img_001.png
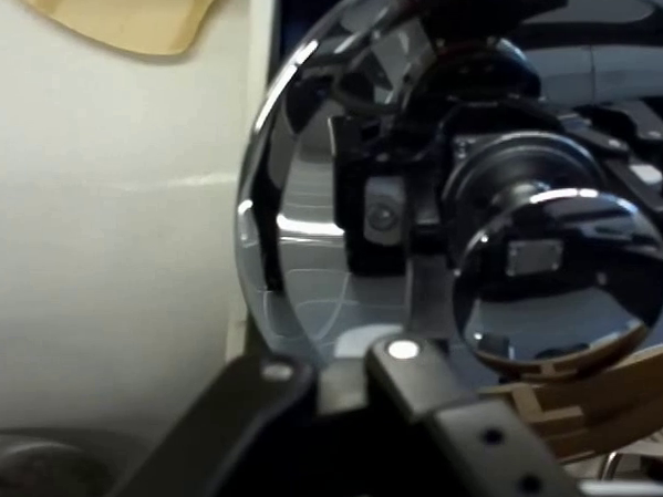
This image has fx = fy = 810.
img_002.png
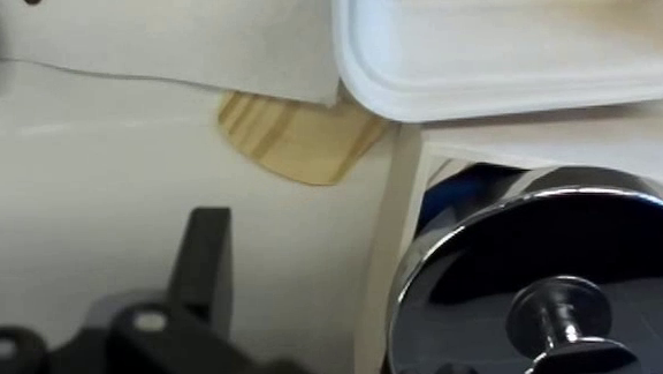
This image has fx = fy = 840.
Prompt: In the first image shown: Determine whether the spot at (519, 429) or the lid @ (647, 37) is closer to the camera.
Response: The spot at (519, 429).

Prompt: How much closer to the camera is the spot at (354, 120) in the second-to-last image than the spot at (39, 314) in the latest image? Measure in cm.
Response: 23.1 cm.

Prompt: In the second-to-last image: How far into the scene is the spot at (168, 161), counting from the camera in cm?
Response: 24.4 cm.

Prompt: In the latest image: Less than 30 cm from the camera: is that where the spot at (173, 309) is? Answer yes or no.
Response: Yes.

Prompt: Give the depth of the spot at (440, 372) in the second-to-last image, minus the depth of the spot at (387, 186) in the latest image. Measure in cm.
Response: -24.2 cm.

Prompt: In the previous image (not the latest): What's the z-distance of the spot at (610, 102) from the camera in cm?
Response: 16.3 cm.

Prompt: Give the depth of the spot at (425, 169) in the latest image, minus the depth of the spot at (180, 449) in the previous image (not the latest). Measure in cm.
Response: 18.8 cm.

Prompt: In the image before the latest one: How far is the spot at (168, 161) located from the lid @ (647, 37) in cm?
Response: 14.3 cm.

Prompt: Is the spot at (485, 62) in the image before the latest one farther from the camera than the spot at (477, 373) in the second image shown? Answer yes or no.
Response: No.

